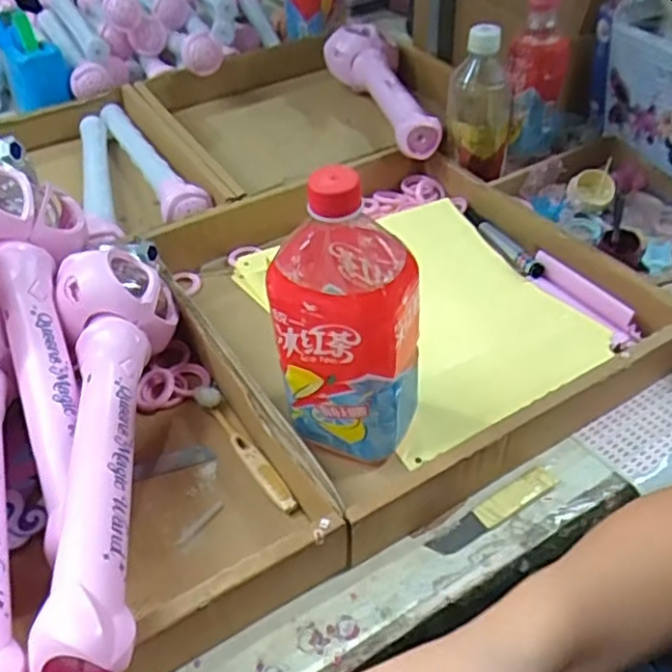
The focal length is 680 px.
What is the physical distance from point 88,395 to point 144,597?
0.137 m

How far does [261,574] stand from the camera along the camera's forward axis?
0.391 m

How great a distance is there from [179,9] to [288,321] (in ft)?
2.702

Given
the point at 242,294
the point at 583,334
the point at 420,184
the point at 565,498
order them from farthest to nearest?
1. the point at 420,184
2. the point at 242,294
3. the point at 583,334
4. the point at 565,498

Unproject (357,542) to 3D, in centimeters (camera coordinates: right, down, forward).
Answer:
(1.5, 13.8, 45.2)

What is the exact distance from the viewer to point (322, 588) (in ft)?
1.438

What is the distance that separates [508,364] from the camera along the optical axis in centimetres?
57.3

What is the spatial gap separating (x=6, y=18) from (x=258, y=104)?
1.177 ft

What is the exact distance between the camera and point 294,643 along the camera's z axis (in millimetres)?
416

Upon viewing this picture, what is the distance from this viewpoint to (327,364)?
1.429 feet

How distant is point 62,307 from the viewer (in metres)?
0.518

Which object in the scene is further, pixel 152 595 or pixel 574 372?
pixel 574 372

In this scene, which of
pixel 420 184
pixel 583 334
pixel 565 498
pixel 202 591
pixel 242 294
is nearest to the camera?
pixel 202 591

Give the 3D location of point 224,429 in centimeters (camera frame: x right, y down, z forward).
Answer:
(-8.7, 7.3, 52.7)

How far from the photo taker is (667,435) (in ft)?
1.723

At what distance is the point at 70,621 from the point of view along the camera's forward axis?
0.324 meters

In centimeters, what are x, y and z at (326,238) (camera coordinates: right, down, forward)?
(-0.6, -6.7, 46.0)

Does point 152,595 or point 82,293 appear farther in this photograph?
point 82,293

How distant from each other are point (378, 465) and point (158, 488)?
162 mm

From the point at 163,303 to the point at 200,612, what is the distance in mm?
272

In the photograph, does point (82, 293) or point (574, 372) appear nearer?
point (82, 293)

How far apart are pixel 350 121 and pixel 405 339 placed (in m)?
0.560

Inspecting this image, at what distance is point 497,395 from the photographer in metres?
0.550
